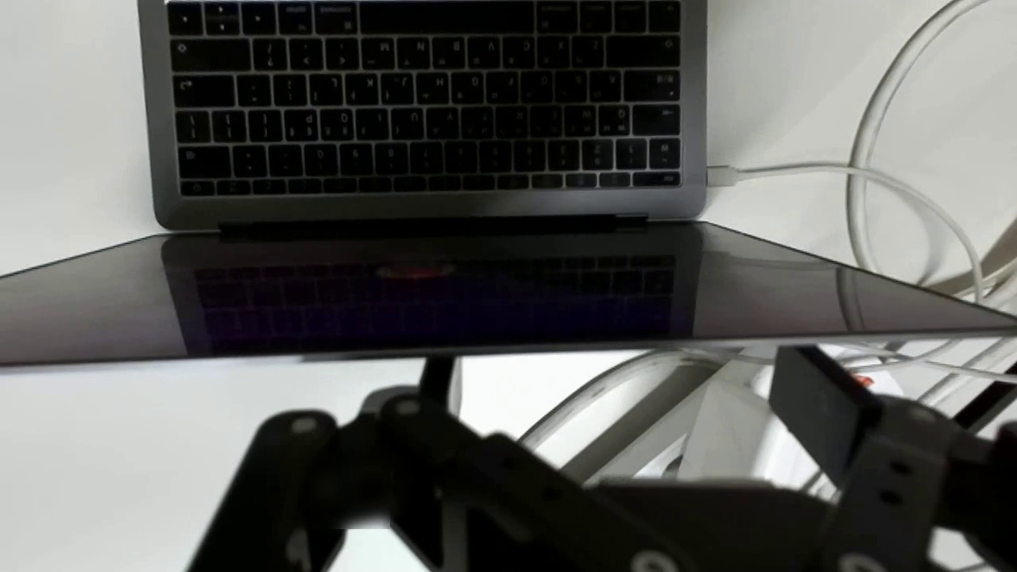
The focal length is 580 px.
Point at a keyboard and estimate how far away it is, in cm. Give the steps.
Pixel: (369, 96)
Edge pixels: (173, 99), (680, 93)
Size in pixels = √((680 - 173)² + (99 - 93)²) = 507 px
True size ≈ 27.1 cm
Depth = focal length · true size / size in pixels = 580 · 27.1 / 507 = 31.0 cm
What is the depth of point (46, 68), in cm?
30.7
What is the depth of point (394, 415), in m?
0.112
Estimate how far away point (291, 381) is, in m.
0.330
